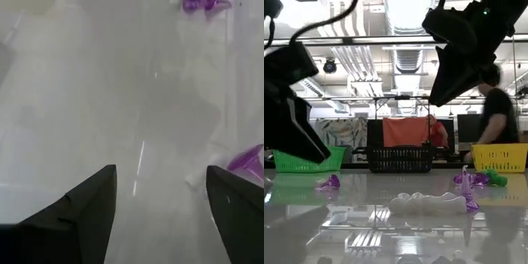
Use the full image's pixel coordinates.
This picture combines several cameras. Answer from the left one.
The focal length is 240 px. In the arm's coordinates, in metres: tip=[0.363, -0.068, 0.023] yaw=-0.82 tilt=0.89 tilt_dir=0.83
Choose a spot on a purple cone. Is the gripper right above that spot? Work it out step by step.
Purple cone: pixel (248, 163)
Going straight down, the gripper lands at: (163, 192)
Error right in the image: about 0.050 m
Error up in the image: about 0.015 m
Image right, in the arm's axes = (cos(yaw), sin(yaw)) = (cos(-0.82), sin(-0.82)) = (0.682, -0.731)
Image up, in the arm's axes = (-sin(yaw), cos(yaw)) = (0.731, 0.682)
Move = error right * image right + error up * image up = 0.050 * (0.682, -0.731) + 0.015 * (0.731, 0.682) = (0.045, -0.026) m
New position = tip + move = (0.363, -0.068) + (0.045, -0.026) = (0.408, -0.094) m
Length of the move = sqrt(0.045^2 + (-0.026)^2) = 0.052 m
Lined up (within 0.02 m)? 0.052 >= 0.02, so no
